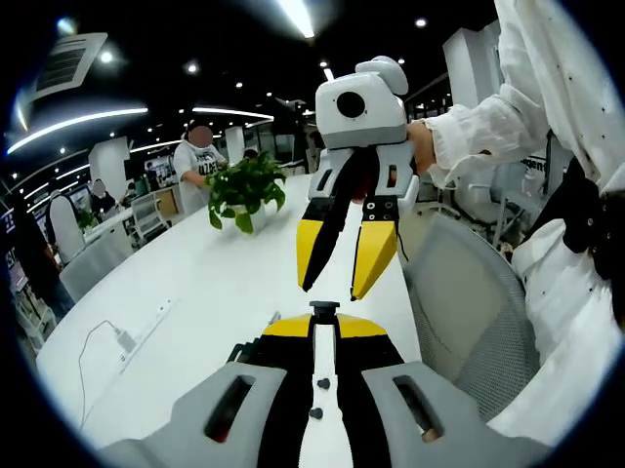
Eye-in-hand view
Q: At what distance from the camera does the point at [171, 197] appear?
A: Roughly 386.7cm.
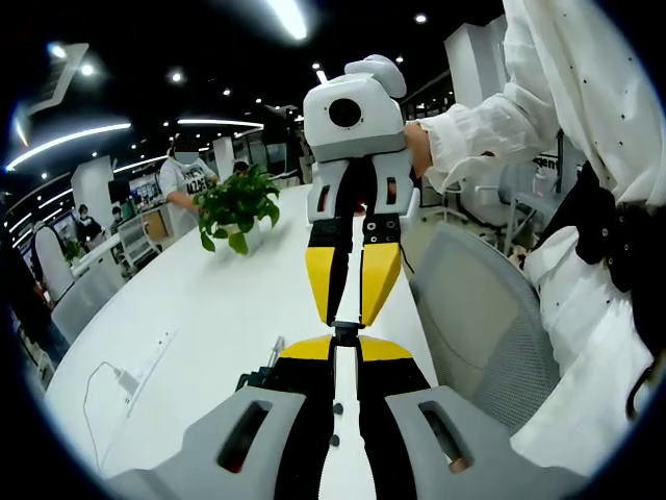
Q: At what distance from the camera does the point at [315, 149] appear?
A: Roughly 16.1cm.
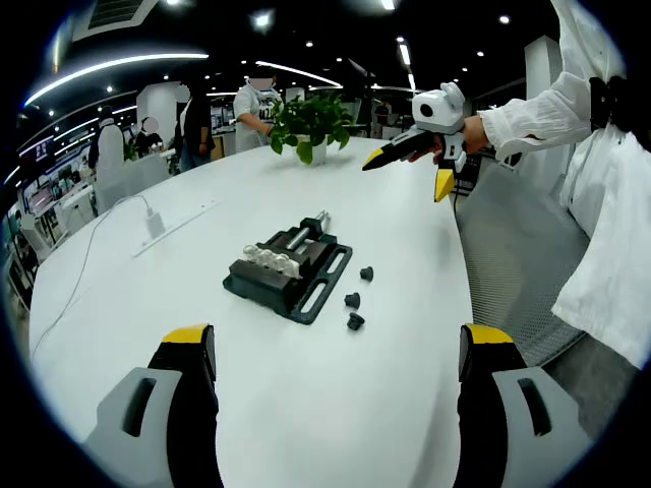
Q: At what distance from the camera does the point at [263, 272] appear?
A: Roughly 22.5cm.
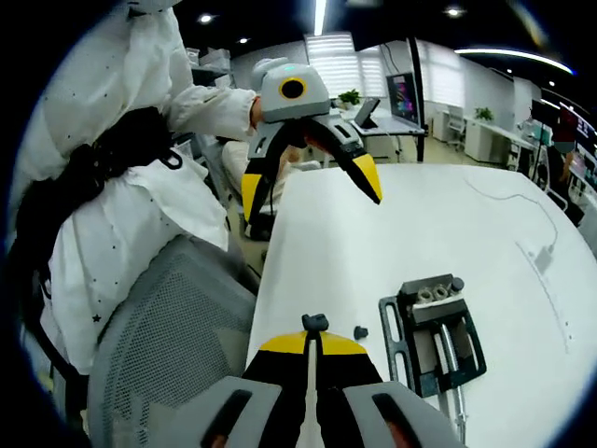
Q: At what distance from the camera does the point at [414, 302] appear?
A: Roughly 21.4cm.
